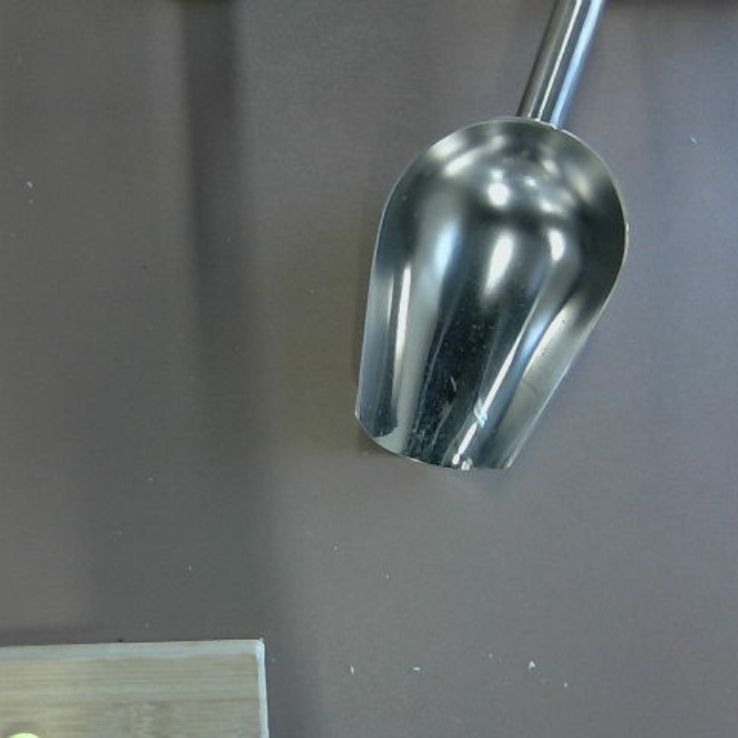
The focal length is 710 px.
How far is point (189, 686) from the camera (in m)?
0.312
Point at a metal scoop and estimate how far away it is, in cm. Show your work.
Location: (488, 294)
Opposite edges: (392, 191), (619, 267)
Size in pixels = sqrt((619 - 392)^2 + (267 - 191)^2) = 239 px
Actual size ≈ 9.4 cm
Distance from the camera = focal length * actual size / size in pixels = 710 * 9.4 / 239 = 27.9 cm
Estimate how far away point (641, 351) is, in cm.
32.2
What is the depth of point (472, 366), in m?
0.301
